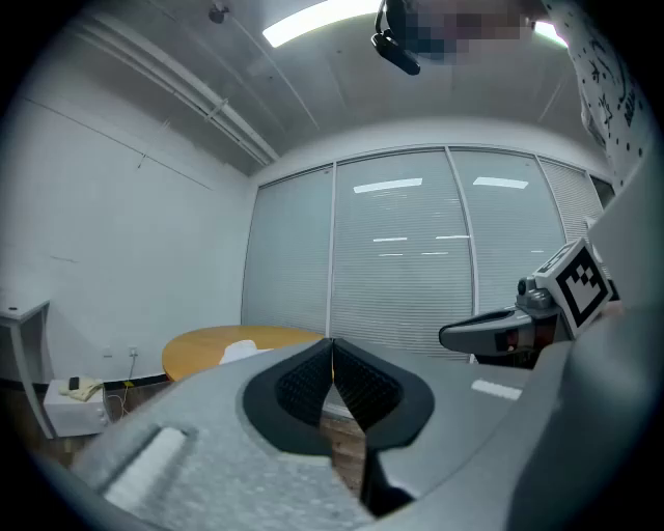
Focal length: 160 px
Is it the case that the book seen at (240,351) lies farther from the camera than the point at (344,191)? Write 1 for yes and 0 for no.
0
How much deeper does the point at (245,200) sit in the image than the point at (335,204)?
2.0 feet
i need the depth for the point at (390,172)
4.3 feet
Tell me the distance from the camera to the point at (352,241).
4.4 feet
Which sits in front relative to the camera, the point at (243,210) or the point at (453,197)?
The point at (453,197)
